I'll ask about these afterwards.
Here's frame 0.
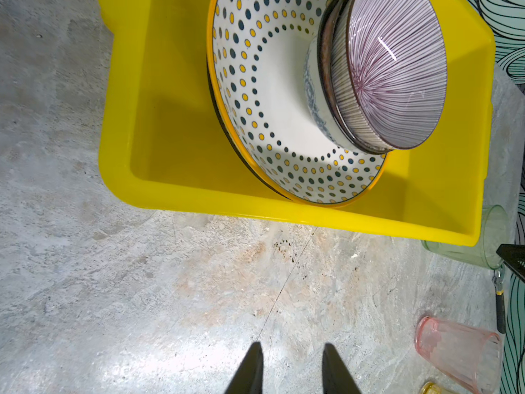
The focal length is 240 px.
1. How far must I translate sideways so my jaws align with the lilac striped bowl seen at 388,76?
Right: 9.1 centimeters
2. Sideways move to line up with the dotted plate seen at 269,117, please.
Left: 1.7 centimeters
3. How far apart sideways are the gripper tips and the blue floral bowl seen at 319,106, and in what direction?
Right: 2.4 centimeters
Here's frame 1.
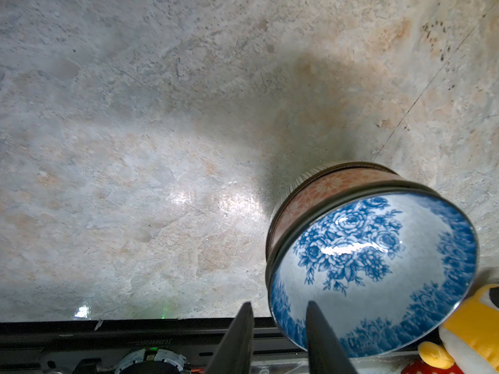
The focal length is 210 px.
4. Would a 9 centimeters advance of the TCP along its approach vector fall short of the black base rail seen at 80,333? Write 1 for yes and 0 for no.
0
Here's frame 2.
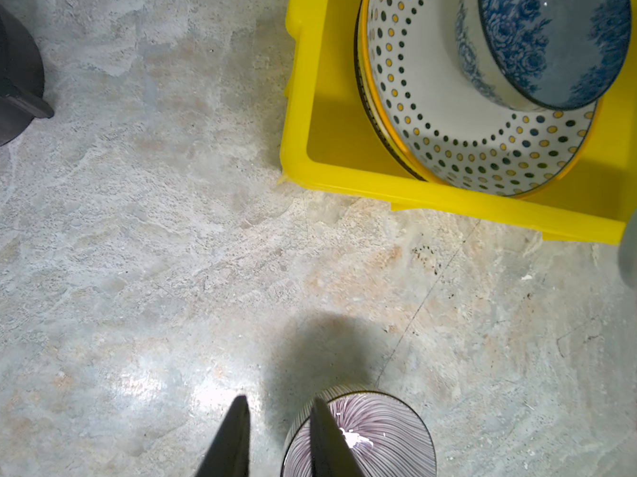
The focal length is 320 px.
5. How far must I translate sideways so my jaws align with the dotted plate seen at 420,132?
Right: 11.1 centimeters
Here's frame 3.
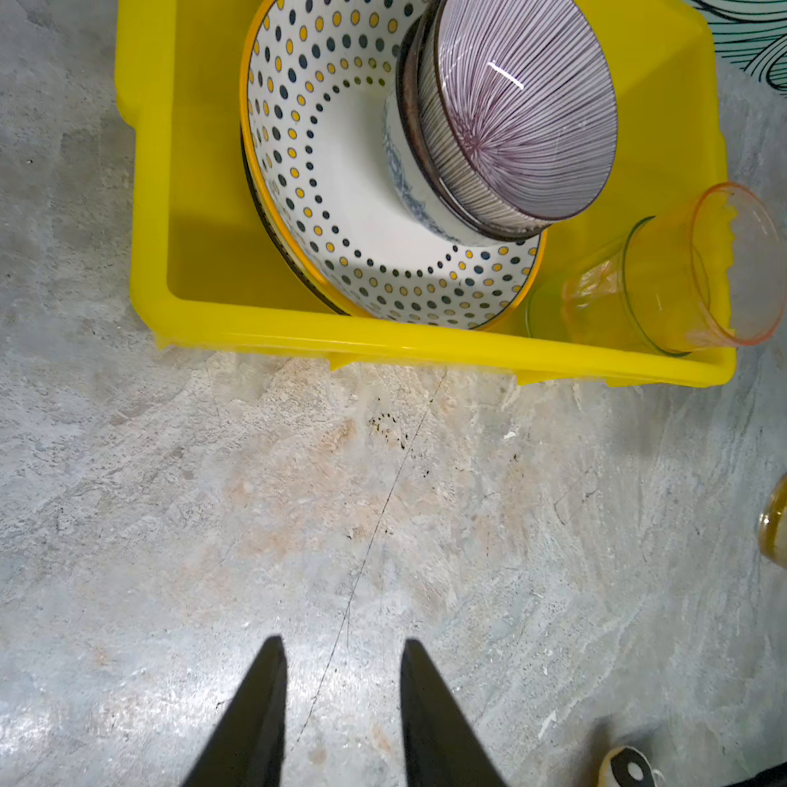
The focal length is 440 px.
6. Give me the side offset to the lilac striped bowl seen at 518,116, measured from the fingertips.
Right: 10.4 centimeters
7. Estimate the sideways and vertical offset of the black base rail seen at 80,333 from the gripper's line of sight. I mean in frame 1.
Left: 19.5 centimeters, then down: 12.3 centimeters
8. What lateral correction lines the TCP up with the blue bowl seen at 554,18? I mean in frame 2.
Right: 20.8 centimeters
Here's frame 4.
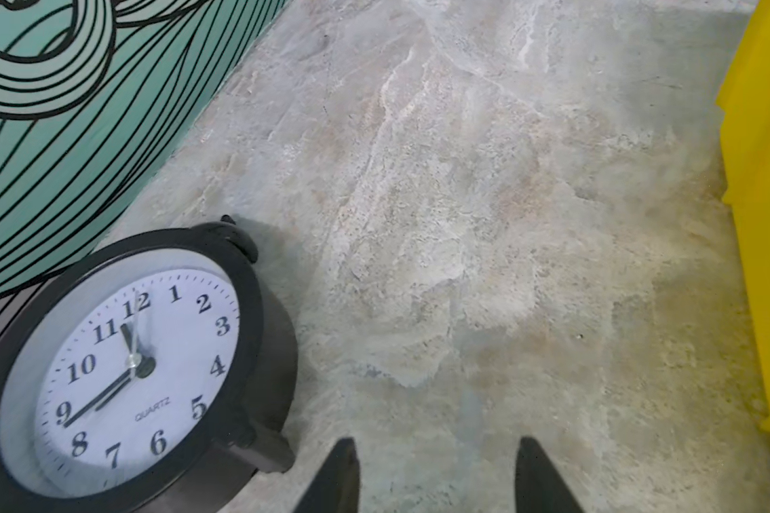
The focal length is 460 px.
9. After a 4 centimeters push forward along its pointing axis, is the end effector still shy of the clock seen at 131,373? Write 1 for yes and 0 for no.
1
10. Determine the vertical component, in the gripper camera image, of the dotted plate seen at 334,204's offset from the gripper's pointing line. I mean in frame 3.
Up: 7.0 centimeters
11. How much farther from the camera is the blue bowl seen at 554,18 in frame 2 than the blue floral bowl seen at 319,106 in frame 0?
5.3 centimeters
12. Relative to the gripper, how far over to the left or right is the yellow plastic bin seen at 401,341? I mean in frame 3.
Right: 2.9 centimeters
